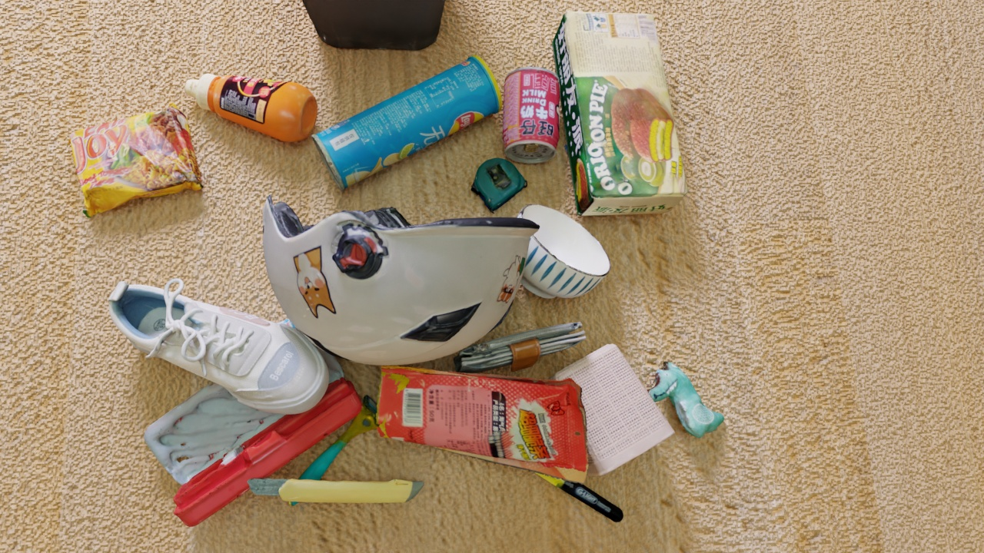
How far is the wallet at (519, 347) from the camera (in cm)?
74.0
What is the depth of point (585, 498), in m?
0.75
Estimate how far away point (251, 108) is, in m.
0.77
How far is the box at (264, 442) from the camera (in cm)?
70.1
